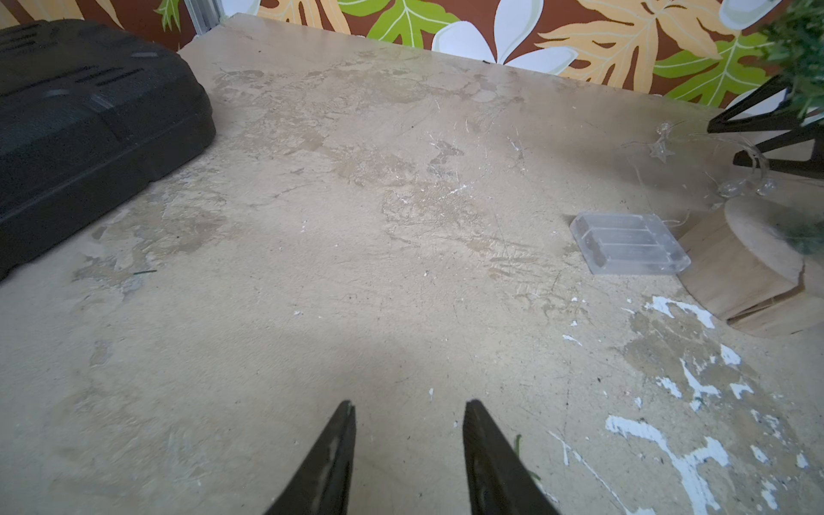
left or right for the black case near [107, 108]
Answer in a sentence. Relative to the gripper, the black case near [107, 108] is on the left.
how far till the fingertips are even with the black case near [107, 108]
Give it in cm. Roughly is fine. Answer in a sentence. The fingertips would draw even with the black case near [107, 108] after a forward move of 14 centimetres.
